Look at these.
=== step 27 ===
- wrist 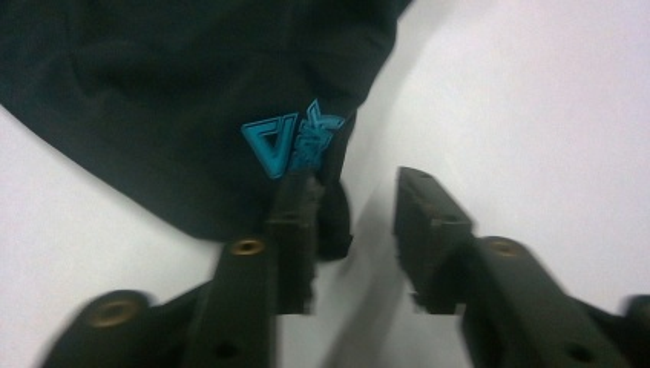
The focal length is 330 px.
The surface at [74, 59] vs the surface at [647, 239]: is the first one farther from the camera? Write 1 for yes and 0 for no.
1
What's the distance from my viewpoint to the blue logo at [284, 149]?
11.0 cm
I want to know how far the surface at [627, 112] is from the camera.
12.5 cm
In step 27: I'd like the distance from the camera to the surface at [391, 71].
13.7 cm
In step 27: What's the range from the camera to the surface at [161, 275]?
11.2 cm
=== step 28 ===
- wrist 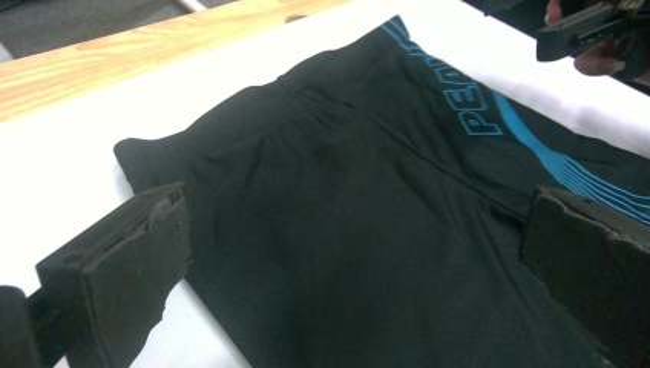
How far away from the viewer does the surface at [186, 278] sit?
18.0 cm
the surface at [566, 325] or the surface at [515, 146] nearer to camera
The surface at [566, 325]
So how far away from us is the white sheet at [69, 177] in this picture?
20.6 cm
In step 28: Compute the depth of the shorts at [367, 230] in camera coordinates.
21.7 cm
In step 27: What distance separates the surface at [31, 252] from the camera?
11.8 cm
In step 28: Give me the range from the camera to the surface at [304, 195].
22.4 cm
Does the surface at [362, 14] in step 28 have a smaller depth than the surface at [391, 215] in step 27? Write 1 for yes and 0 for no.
0
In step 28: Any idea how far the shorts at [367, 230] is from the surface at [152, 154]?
14.9 cm
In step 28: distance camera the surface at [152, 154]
21.6 cm
